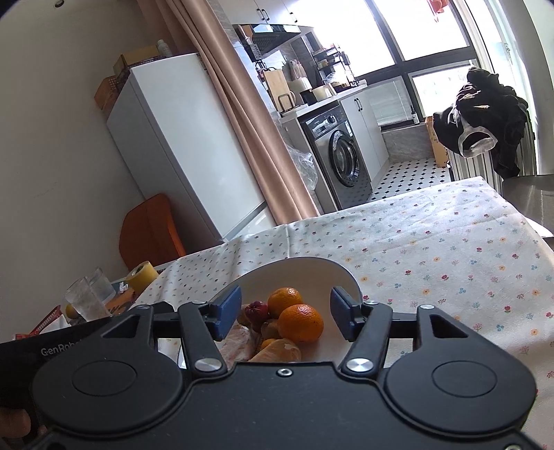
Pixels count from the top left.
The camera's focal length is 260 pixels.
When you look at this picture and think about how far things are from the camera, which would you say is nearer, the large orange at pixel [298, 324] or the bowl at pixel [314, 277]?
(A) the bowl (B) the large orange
B
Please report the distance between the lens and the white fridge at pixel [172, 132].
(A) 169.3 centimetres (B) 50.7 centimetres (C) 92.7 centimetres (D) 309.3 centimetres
C
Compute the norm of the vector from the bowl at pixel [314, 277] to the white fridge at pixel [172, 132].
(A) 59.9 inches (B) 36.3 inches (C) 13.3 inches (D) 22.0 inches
B
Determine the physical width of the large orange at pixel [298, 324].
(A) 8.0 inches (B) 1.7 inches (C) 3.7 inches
B
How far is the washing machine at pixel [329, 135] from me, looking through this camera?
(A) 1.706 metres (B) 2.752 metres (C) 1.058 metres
A
